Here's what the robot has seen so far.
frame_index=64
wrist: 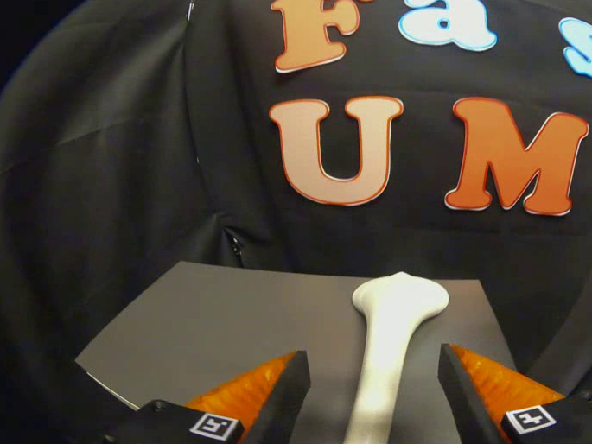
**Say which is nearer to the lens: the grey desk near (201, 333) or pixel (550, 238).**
grey desk near (201, 333)

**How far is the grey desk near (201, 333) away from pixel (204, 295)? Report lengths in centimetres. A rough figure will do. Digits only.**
9

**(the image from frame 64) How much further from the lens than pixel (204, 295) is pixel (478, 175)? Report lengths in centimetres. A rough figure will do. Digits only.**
17

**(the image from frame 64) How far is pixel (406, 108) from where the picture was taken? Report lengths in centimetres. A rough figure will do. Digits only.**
60

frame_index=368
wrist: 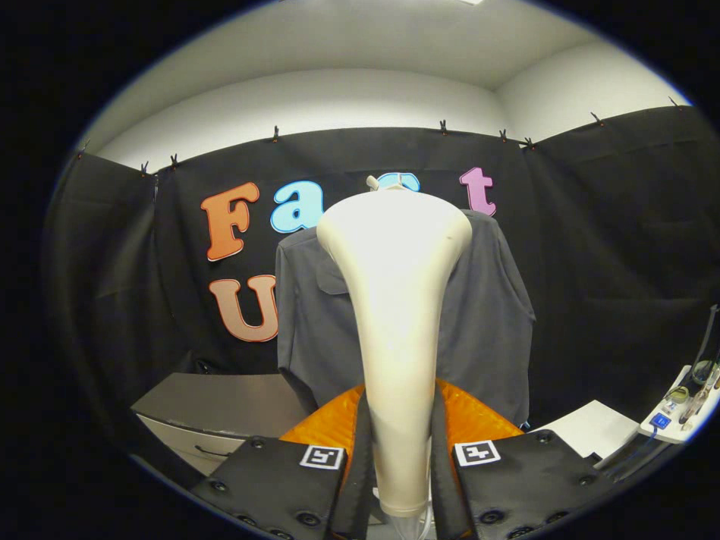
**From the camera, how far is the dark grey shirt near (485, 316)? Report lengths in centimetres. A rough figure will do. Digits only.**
36

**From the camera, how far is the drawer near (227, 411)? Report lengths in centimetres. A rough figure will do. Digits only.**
44

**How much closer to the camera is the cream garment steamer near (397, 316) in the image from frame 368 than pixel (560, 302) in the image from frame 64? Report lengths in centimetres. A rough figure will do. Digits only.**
46

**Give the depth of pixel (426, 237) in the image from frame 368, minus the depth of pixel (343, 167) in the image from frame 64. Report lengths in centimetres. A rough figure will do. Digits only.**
-62

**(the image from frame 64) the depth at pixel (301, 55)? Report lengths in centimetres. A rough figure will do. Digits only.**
62

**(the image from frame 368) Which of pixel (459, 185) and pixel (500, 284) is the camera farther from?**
pixel (459, 185)

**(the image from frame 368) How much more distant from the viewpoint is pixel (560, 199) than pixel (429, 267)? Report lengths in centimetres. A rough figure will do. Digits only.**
80

